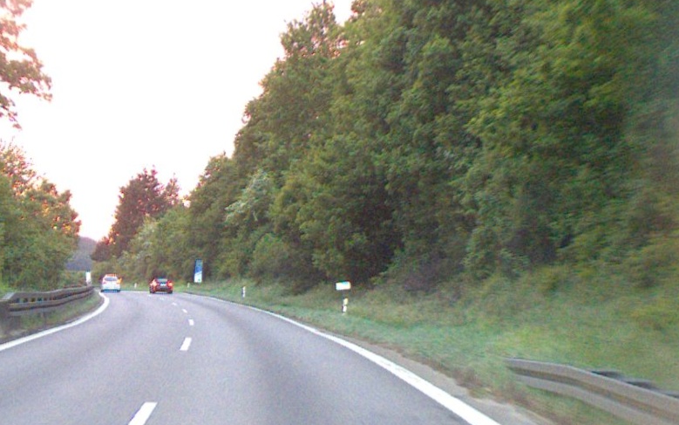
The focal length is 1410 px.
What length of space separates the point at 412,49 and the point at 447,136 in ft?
21.5

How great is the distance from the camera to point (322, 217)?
225 ft

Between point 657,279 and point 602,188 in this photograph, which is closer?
point 657,279

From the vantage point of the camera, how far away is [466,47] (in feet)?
173

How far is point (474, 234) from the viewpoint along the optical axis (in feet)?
151

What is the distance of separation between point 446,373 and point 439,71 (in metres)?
31.4

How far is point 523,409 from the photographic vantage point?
56.2 ft

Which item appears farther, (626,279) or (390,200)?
(390,200)

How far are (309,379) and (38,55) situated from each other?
82.8ft

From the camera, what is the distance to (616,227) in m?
32.7

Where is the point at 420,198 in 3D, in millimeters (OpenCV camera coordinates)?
(3453, -561, 60381)

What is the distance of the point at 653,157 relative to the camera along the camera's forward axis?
30.9 metres

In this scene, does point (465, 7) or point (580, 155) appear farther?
point (465, 7)

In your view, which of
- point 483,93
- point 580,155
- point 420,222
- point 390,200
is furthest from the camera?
point 390,200

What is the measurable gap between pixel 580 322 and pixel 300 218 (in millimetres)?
44670

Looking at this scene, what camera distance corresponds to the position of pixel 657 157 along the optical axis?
3069 cm

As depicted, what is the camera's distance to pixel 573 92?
113ft

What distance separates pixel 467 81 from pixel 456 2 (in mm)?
2928

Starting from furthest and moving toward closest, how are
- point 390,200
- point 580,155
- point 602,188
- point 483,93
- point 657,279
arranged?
point 390,200 → point 483,93 → point 580,155 → point 602,188 → point 657,279

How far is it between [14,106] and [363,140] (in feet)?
88.5

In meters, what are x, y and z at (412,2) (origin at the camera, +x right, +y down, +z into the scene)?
(2.90, -7.97, 56.54)

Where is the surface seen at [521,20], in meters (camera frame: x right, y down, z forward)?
(5.74, -5.74, 44.73)

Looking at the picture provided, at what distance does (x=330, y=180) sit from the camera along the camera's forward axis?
69.7 meters
